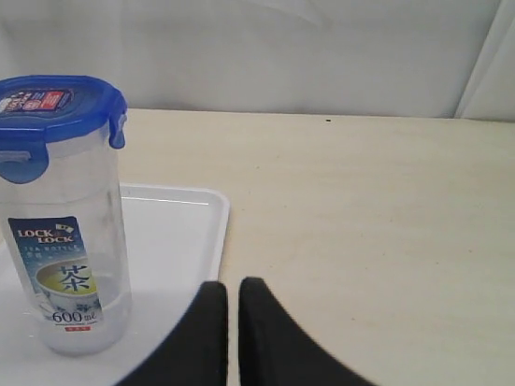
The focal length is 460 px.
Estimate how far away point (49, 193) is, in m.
0.243
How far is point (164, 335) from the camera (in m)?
0.346
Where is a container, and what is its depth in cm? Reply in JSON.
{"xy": [40, 133], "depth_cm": 21.6}
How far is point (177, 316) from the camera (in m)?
0.361
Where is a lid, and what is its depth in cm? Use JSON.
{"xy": [13, 116], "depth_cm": 22.8}
